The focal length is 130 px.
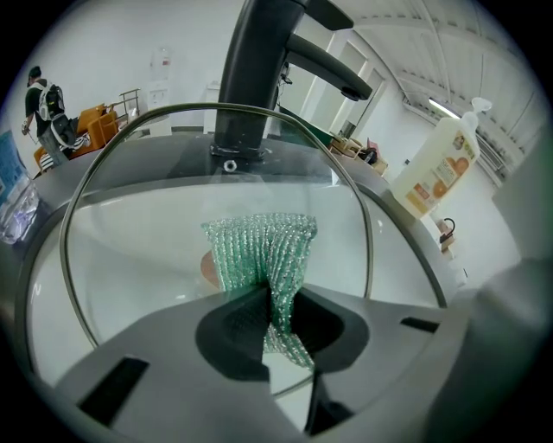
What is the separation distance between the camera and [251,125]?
10.3cm

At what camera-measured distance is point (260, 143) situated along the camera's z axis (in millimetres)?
123

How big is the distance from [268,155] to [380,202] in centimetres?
20.6

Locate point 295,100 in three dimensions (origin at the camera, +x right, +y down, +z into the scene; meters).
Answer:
(0.339, -2.281, 1.954)

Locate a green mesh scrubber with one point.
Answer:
(264, 246)

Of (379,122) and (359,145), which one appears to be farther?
(379,122)

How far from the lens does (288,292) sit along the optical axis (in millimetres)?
89

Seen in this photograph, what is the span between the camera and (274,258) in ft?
0.311

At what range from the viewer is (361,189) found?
203 millimetres

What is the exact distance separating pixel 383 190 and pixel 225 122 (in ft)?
1.015

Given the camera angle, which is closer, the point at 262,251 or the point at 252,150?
the point at 262,251

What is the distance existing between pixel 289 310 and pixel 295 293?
0.58 inches

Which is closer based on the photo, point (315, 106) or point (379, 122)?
point (315, 106)

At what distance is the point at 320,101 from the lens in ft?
6.614

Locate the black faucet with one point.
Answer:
[257, 78]

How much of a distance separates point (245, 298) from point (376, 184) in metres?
0.313

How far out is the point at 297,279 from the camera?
0.091 m

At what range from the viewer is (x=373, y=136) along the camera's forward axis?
2813 mm

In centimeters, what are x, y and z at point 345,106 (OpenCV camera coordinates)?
(151.0, -253.2, 215.5)

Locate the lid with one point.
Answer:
(146, 216)
